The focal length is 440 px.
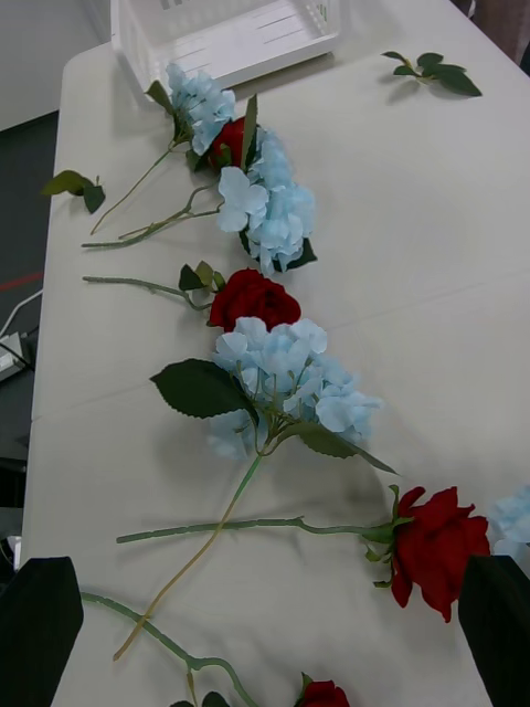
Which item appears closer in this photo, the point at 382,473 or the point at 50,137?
the point at 382,473

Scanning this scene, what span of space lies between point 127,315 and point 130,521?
0.251 meters

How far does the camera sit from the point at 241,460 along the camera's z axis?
419 mm

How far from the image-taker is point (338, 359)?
44.6 cm

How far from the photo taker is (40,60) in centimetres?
215.6

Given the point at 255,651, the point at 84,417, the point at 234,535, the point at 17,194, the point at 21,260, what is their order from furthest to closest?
the point at 17,194 → the point at 21,260 → the point at 84,417 → the point at 234,535 → the point at 255,651

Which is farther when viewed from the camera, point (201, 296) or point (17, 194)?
point (17, 194)

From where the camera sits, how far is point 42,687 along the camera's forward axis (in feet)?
0.288

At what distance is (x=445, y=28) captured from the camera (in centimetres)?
68.7

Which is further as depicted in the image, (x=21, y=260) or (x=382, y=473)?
(x=21, y=260)

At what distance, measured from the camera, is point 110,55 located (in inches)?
36.10

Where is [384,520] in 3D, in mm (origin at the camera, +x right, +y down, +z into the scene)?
(106, 140, 364)

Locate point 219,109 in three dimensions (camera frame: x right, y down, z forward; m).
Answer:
(-0.057, -0.344, 0.605)

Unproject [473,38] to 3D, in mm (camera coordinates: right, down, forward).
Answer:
(327, -486, 657)

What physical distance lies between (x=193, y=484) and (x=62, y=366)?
0.780 ft

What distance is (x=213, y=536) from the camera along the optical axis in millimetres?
389

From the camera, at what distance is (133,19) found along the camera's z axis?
2.625 feet

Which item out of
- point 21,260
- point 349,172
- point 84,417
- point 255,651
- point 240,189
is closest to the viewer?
point 255,651

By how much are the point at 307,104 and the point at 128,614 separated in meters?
0.711

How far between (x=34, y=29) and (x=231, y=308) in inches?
95.61

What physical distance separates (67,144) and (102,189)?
0.598ft

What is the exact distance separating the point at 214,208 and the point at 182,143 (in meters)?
0.179

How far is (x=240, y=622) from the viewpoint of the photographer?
13.89 inches
